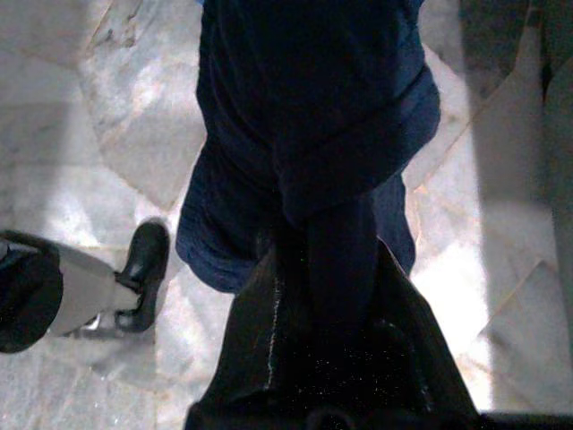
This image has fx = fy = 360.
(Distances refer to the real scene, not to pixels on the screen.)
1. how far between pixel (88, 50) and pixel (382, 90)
32 inches
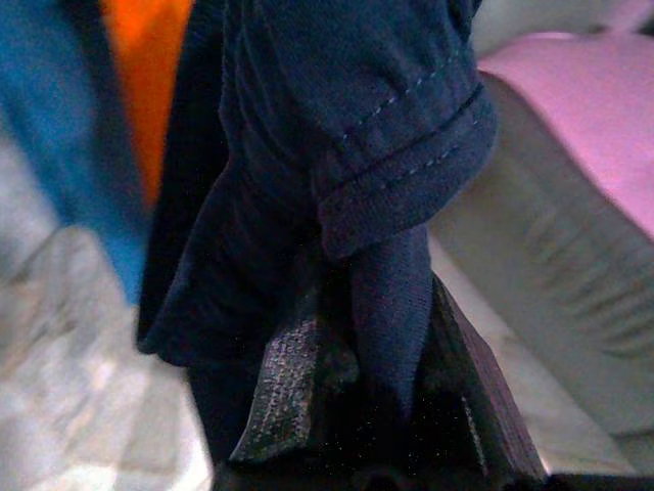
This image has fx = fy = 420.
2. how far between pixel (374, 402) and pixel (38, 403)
35 inches
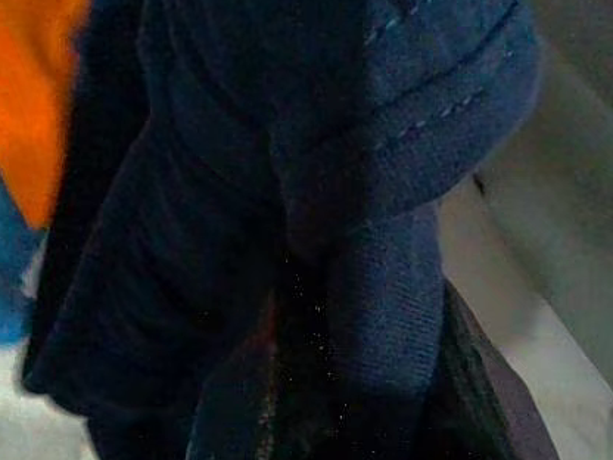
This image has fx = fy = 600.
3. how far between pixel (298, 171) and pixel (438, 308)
1 inch
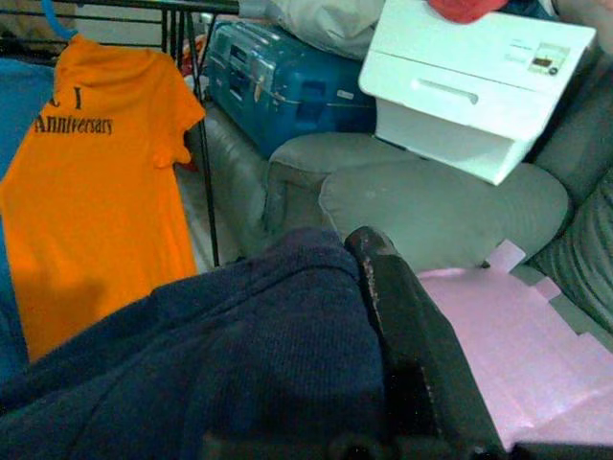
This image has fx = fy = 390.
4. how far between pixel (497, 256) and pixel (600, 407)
12 inches
